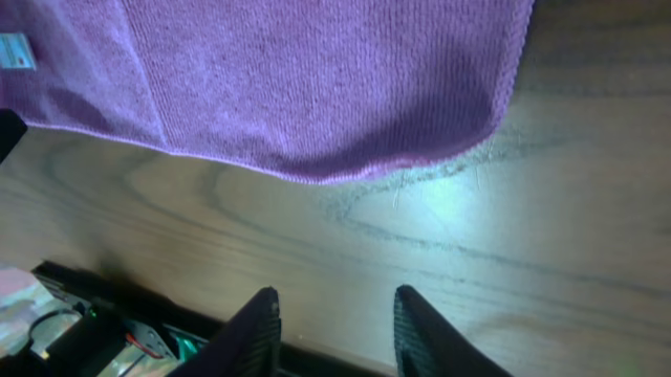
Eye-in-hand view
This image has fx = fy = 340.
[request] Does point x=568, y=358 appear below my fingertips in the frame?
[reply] Yes
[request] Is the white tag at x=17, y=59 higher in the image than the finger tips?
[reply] Yes
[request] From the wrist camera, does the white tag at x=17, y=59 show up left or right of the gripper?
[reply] Left
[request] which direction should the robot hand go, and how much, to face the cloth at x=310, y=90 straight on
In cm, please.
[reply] 1 cm to the left, then 5 cm up
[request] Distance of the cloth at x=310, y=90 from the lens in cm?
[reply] 15 cm
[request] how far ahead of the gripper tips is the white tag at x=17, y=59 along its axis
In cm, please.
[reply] 15 cm
